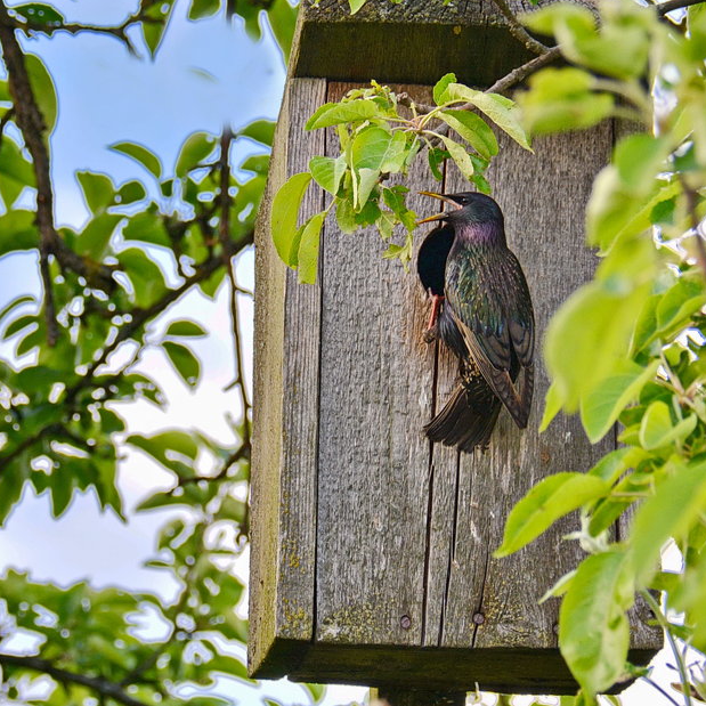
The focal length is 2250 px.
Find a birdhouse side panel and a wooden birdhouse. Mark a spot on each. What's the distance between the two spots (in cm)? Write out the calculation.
Birdhouse side panel: at (283, 411), depth ~ 148.6 cm
Wooden birdhouse: at (376, 391), depth ~ 150.0 cm
Offset across the image ~ 6.4 cm
Depth offset = 150.0 - 148.6 = 1.4 cm
Total distance = sqrt(offset across the image**2 + depth offset**2) = sqrt(6.4**2 + 1.4**2) = 6.6 cm
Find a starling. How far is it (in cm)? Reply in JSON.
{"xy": [478, 317], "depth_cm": 149.4}
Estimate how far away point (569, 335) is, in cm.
91.7
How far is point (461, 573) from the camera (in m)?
1.474
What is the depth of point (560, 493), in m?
1.098
